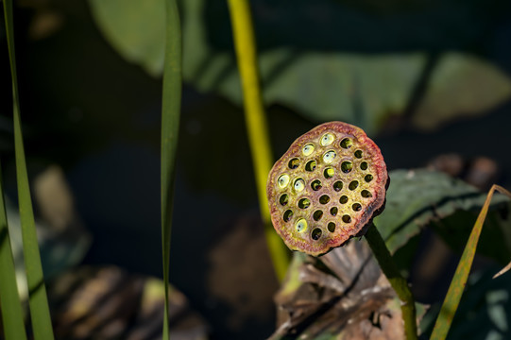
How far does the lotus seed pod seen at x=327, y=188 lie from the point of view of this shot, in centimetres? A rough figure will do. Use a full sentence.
The z-distance from the camera to the lotus seed pod seen at x=327, y=188 is 62 centimetres.
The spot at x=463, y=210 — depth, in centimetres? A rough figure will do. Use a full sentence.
The distance between the lens and the spot at x=463, y=210 is 93 centimetres.
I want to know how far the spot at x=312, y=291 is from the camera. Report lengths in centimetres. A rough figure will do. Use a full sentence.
The spot at x=312, y=291 appears at a camera distance of 92 centimetres.
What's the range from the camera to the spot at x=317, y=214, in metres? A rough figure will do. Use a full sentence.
The spot at x=317, y=214 has a depth from the camera of 0.62 metres.
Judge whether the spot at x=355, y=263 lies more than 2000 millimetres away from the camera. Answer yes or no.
No
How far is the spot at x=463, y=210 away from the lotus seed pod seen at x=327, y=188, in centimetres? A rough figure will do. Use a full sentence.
A string stretched from the spot at x=463, y=210 to the lotus seed pod seen at x=327, y=188 would measure 35 centimetres.
